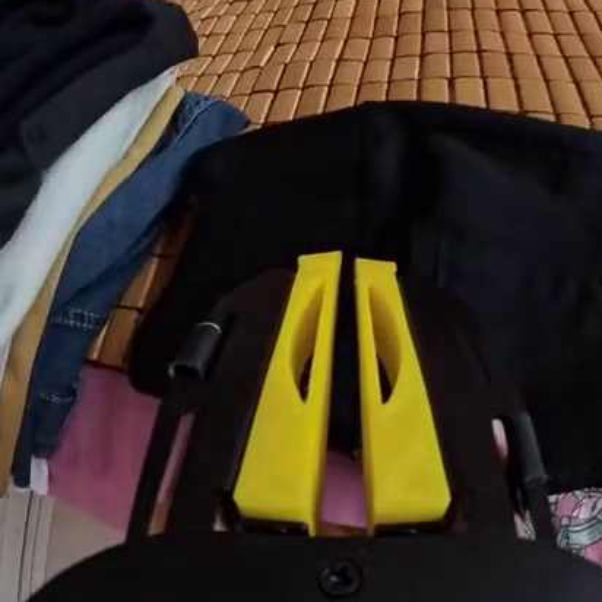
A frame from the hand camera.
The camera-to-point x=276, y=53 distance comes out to 39.1 cm.
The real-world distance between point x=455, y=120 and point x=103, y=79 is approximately 20.1 cm.
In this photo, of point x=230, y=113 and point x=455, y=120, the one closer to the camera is point x=455, y=120.
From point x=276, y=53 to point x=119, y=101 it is 25.2 cm.
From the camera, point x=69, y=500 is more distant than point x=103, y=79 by 9.5 cm.
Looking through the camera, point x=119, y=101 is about 20.5 cm away.
